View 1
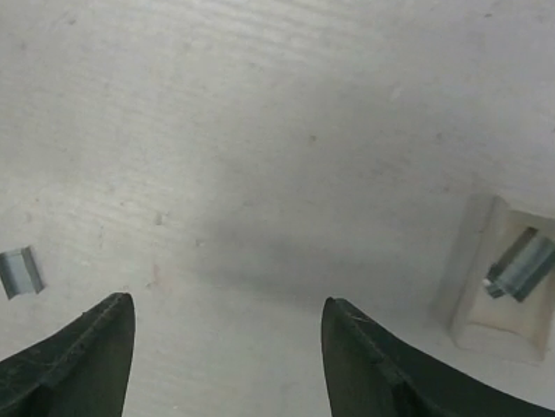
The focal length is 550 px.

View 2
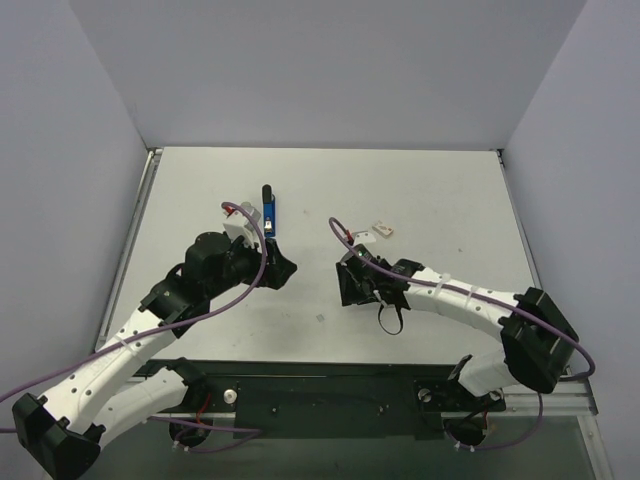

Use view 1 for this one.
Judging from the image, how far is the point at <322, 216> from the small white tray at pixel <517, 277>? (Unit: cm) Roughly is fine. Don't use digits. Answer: seven centimetres
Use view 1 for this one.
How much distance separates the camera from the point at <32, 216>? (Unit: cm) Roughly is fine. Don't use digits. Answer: twenty centimetres
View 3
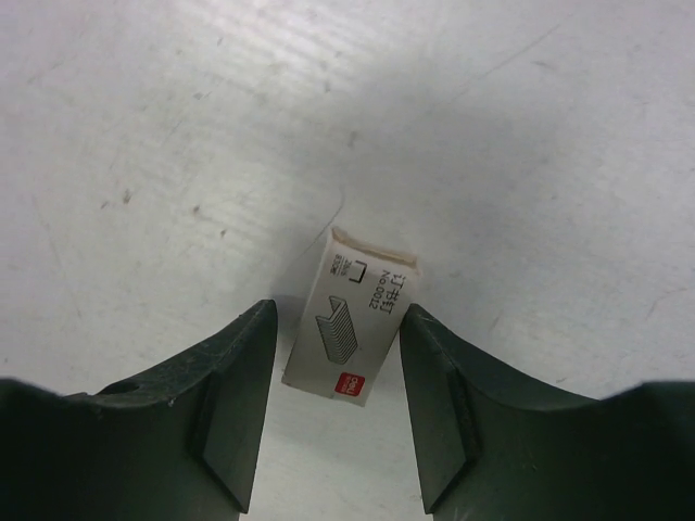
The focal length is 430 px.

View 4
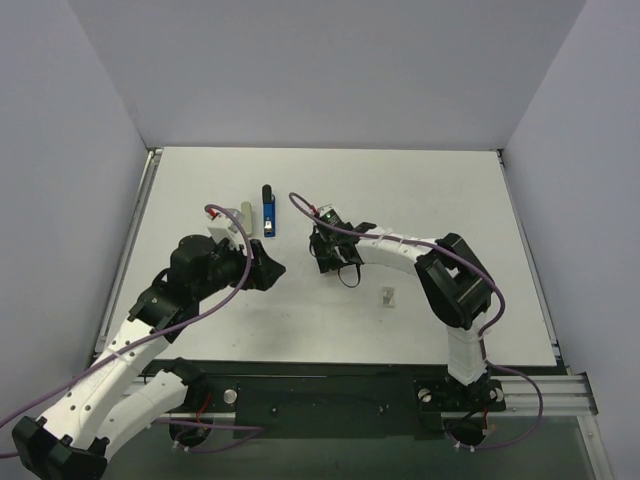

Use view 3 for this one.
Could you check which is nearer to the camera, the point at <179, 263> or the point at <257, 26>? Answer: the point at <257, 26>
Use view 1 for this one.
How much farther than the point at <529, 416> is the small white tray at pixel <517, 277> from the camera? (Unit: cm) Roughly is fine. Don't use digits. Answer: thirteen centimetres
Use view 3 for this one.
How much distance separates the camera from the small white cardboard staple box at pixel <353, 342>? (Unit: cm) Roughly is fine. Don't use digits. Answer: fourteen centimetres
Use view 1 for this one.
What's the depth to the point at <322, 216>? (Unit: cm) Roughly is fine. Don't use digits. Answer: twenty centimetres
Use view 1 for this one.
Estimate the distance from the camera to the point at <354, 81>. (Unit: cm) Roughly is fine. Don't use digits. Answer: nineteen centimetres
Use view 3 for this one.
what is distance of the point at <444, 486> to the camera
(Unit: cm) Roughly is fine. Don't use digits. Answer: eight centimetres
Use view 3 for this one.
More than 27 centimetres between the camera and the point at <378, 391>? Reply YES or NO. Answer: NO
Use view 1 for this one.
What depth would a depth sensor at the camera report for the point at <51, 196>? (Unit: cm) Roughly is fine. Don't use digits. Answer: twenty centimetres
